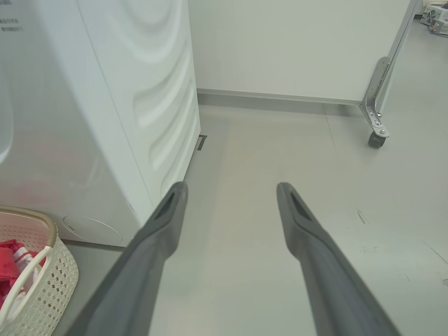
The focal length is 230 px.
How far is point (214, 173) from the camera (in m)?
0.657
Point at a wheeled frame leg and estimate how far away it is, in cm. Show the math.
Location: (379, 134)
Opposite edges: (374, 147), (375, 69)
Size in pixels = √((375 - 374)² + (147 - 69)²) = 78 px
Physical size ≈ 25.0 cm
Depth = focal length · physical size / size in pixels = 230 · 25.0 / 78 = 73.7 cm
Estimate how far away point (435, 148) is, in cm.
71.9
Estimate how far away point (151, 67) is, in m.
0.373
